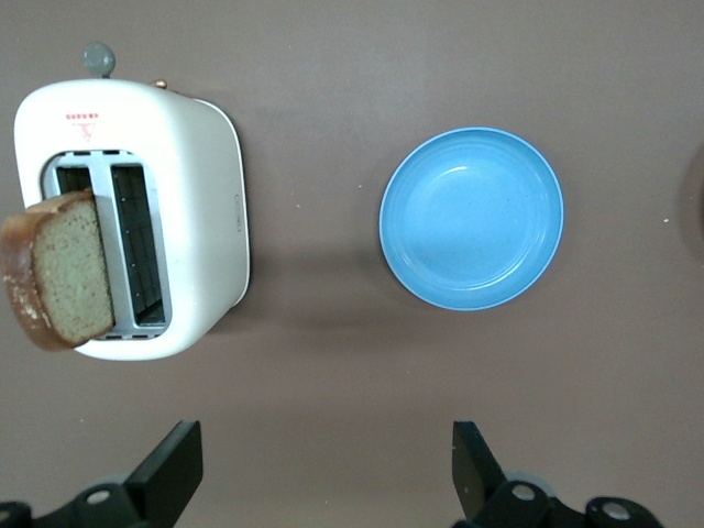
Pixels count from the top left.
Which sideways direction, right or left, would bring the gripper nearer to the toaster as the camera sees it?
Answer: Left.
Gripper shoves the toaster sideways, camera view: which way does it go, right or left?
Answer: Left.
